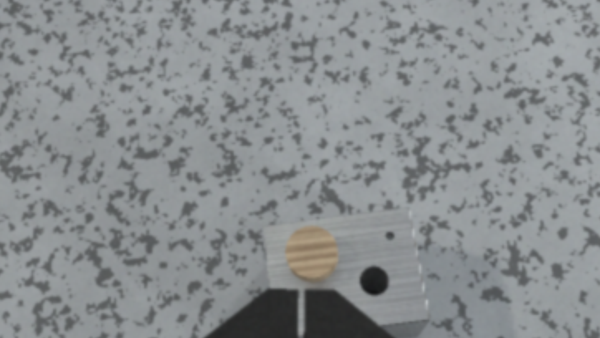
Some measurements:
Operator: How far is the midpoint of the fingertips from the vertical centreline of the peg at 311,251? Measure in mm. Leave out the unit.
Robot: 70
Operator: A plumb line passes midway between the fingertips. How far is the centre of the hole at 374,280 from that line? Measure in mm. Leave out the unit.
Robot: 60
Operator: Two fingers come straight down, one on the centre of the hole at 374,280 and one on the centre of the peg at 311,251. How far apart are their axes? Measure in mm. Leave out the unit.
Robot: 33
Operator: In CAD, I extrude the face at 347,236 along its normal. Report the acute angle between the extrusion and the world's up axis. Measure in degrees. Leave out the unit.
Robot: 0
